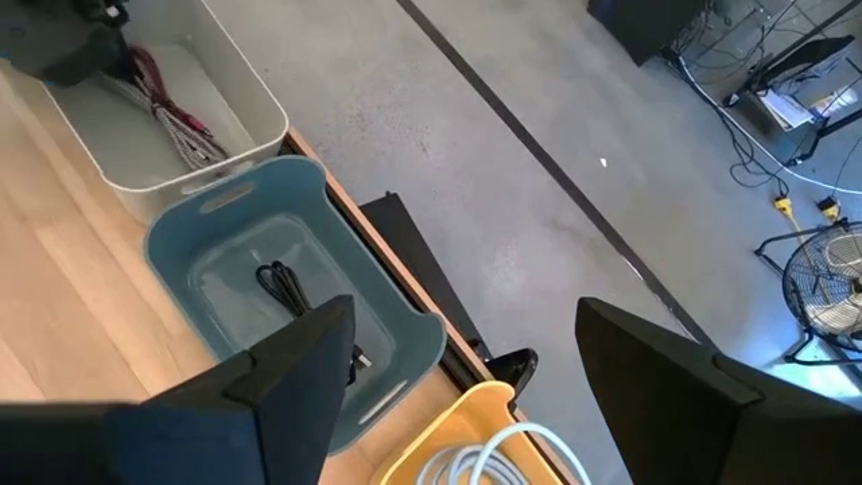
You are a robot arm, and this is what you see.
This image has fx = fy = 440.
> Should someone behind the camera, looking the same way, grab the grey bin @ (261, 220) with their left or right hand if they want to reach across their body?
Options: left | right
right
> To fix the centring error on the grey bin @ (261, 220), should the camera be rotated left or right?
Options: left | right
left
